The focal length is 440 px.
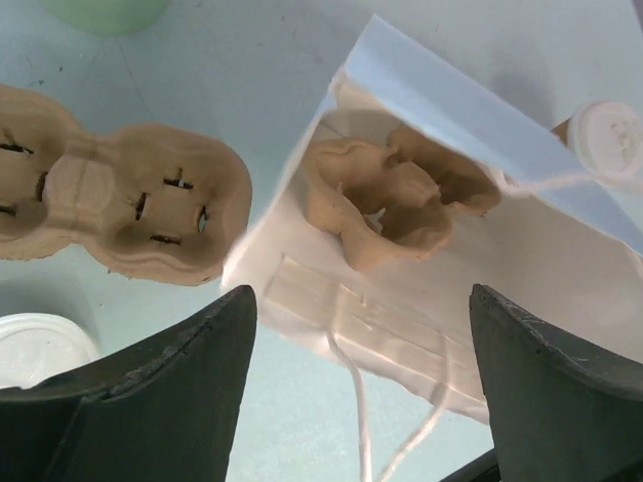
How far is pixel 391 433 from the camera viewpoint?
0.418 m

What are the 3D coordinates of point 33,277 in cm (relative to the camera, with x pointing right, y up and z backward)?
(-21.8, -2.8, -35.7)

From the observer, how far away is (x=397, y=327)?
0.260 m

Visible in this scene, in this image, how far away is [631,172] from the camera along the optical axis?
409 millimetres

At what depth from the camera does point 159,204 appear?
1.154 ft

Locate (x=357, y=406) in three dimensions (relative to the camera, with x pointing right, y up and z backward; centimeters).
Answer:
(3.5, -15.6, -41.2)

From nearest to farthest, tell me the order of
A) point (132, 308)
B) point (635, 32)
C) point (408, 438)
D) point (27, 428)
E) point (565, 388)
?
point (27, 428), point (565, 388), point (132, 308), point (408, 438), point (635, 32)

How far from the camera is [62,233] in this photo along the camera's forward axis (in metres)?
0.296

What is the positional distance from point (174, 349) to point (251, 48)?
1.284 ft

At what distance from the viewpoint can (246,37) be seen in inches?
16.74

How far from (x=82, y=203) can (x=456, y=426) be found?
0.387 m

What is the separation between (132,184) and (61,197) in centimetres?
5.1

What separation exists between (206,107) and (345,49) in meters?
0.155

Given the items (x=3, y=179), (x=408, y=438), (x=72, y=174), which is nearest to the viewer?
(x=72, y=174)

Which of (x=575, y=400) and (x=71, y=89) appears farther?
(x=71, y=89)

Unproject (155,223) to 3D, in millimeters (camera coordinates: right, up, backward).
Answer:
(-125, 14, -349)

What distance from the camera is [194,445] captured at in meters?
0.099

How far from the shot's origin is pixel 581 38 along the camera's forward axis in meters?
0.550

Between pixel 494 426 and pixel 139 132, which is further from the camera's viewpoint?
pixel 139 132

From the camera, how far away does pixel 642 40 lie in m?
0.583

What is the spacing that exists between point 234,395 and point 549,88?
55.5 centimetres

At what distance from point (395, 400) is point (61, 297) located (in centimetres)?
30.0

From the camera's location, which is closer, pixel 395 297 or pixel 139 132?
pixel 395 297
